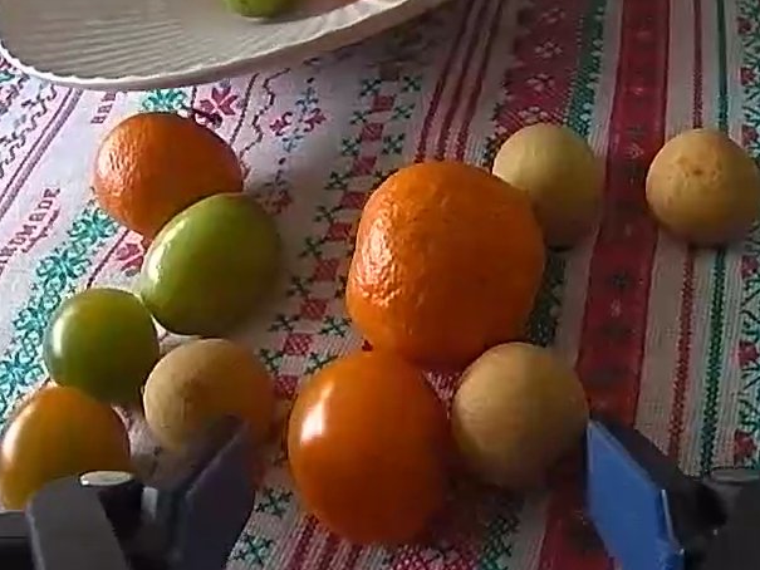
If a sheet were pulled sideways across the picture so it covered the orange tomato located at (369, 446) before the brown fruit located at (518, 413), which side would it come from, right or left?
Left.
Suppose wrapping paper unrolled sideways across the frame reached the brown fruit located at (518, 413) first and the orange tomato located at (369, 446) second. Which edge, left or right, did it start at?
Right.
